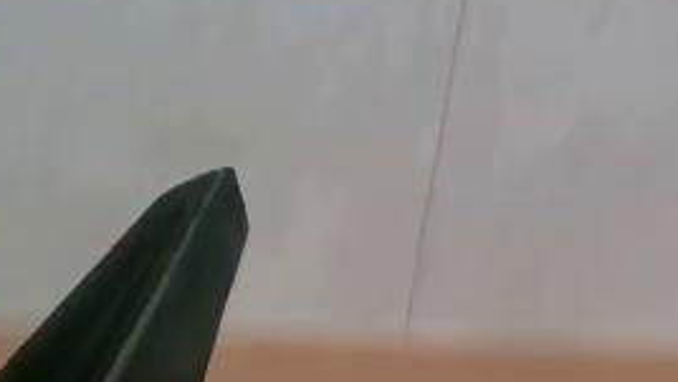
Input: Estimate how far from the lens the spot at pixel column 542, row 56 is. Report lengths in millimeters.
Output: 780
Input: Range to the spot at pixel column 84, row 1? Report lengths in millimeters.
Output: 736
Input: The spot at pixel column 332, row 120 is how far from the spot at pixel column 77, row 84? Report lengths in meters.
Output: 0.225
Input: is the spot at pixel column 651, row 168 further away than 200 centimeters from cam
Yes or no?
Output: No.
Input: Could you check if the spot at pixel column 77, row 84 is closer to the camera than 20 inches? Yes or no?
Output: No.
